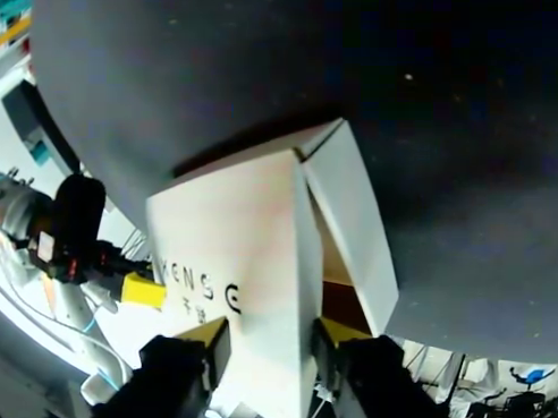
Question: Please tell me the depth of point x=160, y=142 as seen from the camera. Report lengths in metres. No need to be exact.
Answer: ~0.19 m

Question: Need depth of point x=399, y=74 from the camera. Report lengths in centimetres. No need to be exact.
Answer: ~7 cm

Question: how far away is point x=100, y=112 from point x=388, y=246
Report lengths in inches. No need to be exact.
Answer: ~13 in

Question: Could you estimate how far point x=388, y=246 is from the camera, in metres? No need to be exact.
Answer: ~0.14 m

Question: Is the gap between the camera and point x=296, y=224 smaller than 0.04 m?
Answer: no

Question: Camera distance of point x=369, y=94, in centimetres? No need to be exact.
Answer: ~8 cm

